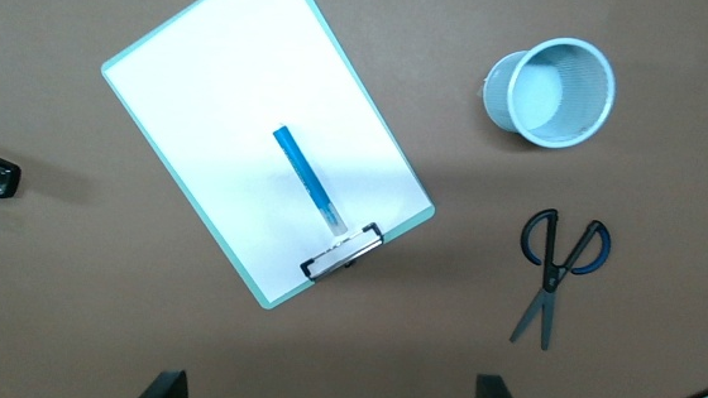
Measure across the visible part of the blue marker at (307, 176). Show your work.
Actual size ≈ 12.7 cm
Edges: (278, 129), (342, 233)
Size in the image = √((342 − 278)² + (233 − 129)²) = 122 px
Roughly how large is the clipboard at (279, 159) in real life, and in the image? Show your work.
Actual size ≈ 30.5 cm
Edges: (190, 7), (341, 265)
Size in the image = √((341 − 190)² + (265 − 7)²) = 299 px
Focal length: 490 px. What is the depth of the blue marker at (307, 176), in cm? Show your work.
Depth = focal length × actual size ÷ size in the image = 490 × 12.7 ÷ 122 = 51.0 cm
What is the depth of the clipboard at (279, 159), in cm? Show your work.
Depth = focal length × actual size ÷ size in the image = 490 × 30.5 ÷ 299 = 50.0 cm
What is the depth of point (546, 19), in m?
0.486
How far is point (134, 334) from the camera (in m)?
0.558
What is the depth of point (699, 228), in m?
0.530
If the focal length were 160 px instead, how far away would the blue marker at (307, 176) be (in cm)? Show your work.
Depth = focal length × actual size ÷ size in the image = 160 × 12.7 ÷ 122 = 16.7 cm
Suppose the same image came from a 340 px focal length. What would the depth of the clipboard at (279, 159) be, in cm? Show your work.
Depth = focal length × actual size ÷ size in the image = 340 × 30.5 ÷ 299 = 34.7 cm
